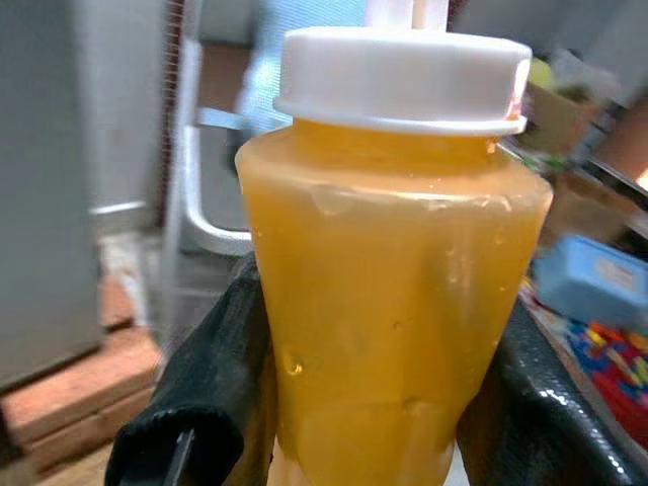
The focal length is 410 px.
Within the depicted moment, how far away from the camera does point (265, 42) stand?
715 mm

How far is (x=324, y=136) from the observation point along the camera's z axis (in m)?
0.060

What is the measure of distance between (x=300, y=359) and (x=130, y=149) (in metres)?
1.004

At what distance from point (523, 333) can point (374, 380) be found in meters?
0.023

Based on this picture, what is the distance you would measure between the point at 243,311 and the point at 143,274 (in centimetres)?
105.8

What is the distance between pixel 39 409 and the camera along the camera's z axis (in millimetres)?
582

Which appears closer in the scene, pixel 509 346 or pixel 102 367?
pixel 509 346

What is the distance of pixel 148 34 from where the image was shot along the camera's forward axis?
810mm

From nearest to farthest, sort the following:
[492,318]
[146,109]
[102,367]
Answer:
[492,318] < [102,367] < [146,109]

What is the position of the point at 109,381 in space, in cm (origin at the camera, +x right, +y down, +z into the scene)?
(-33.5, 22.5, 64.1)

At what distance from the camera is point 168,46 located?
2.711 ft

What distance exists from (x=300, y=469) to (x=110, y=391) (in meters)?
0.688

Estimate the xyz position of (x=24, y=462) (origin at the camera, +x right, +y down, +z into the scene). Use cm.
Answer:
(-49.8, 37.4, 68.3)

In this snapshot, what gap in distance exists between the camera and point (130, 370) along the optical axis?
664 millimetres

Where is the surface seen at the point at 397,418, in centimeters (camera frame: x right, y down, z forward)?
(1.2, 2.8, 6.4)

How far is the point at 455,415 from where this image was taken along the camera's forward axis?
66mm

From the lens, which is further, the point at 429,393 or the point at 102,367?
the point at 102,367

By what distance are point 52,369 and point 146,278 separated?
0.423 meters

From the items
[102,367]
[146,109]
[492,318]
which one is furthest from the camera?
[146,109]

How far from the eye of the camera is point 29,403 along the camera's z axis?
0.581 metres

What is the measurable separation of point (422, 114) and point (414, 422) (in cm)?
4.8

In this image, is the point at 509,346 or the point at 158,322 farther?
the point at 158,322

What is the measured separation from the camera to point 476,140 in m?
0.062
